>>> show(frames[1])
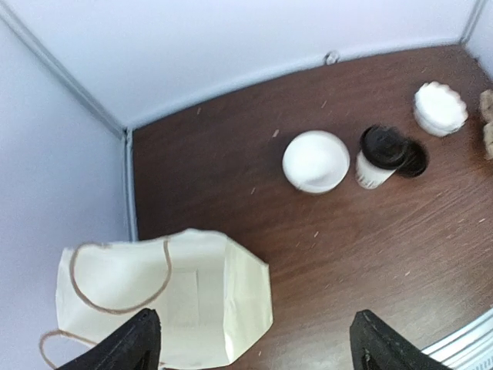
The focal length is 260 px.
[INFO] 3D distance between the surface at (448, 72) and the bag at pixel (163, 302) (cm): 86
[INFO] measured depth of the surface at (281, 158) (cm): 54
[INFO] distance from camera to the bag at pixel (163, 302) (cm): 22
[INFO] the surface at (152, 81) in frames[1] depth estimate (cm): 58
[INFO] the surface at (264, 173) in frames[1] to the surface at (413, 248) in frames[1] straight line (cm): 34
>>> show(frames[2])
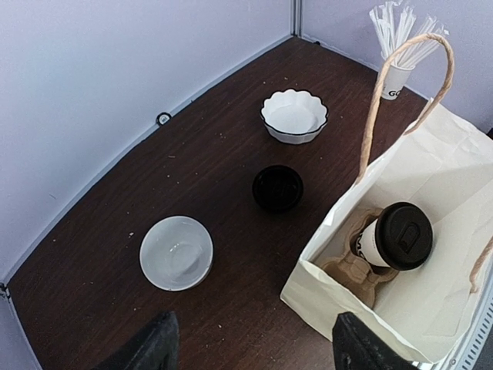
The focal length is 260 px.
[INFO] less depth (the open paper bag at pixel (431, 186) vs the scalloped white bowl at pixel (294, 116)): open paper bag
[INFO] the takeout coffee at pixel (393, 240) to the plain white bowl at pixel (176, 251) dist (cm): 33
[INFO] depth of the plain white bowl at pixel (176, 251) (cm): 41
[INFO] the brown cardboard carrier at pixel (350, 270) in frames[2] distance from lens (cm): 35
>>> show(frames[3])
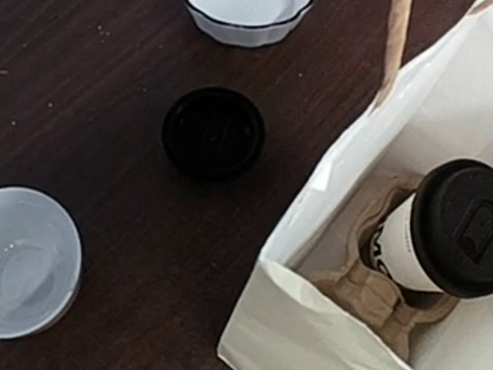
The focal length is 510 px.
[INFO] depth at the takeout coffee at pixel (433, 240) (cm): 29
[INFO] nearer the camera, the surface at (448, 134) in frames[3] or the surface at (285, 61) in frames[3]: surface at (448, 134) in frames[3]
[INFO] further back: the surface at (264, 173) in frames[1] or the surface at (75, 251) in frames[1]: surface at (264, 173) in frames[1]
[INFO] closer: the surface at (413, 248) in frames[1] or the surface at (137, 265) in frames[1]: surface at (137, 265) in frames[1]
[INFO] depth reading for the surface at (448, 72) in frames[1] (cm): 55
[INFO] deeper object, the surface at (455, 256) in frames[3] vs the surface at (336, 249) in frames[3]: surface at (336, 249) in frames[3]
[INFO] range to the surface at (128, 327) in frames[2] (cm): 37
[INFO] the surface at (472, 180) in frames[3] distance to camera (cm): 30
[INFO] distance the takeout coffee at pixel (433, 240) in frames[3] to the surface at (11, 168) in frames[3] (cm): 36
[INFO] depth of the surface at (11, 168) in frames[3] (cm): 43
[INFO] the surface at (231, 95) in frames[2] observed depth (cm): 61
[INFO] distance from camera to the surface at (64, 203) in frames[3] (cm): 42
